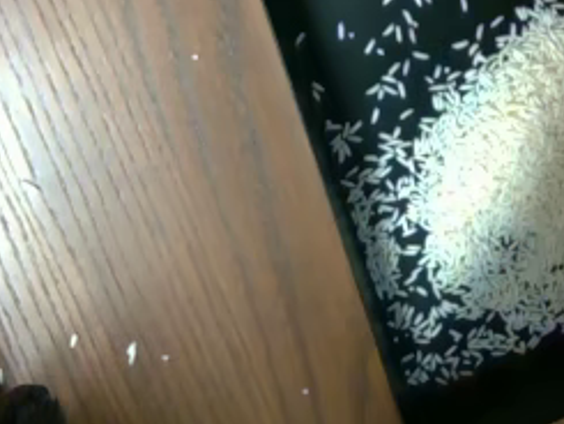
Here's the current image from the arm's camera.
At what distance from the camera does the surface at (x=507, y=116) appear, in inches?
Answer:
12.0 in
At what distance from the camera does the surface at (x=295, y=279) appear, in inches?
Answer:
12.7 in
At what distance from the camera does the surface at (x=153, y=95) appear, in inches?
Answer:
11.7 in
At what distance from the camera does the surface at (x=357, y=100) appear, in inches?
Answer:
11.8 in
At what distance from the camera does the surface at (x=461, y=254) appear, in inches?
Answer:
12.6 in
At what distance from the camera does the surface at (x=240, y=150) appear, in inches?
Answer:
12.0 in
